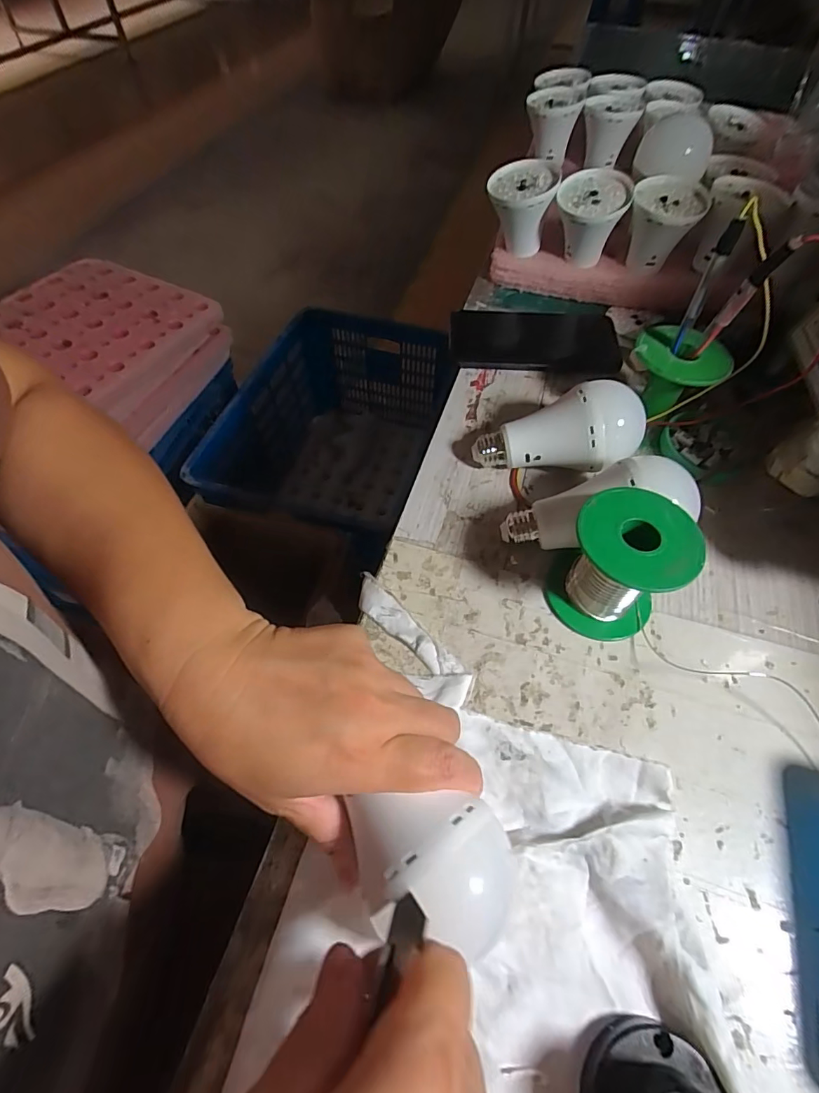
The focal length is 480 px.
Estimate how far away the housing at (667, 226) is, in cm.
45.3
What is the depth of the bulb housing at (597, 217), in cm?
46.1
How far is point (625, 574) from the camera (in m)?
0.261
